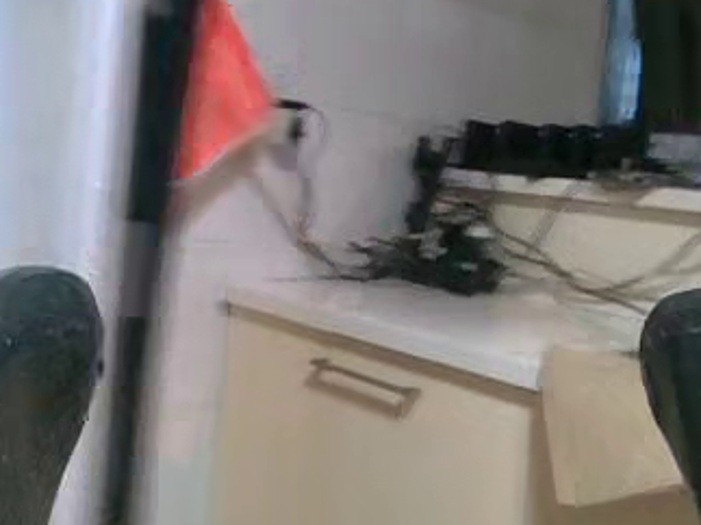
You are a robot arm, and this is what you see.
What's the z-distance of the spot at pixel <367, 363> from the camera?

Close to 1.13 m.

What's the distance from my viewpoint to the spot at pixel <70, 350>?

About 0.09 m from the camera.

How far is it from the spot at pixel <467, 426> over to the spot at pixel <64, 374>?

Somewhere around 0.99 m.

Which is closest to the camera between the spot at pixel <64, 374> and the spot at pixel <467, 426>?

The spot at pixel <64, 374>.

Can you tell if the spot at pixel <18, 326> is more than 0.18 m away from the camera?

no

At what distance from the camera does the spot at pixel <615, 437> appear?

Maybe 0.93 m.

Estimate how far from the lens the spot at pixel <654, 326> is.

Somewhere near 0.11 m.

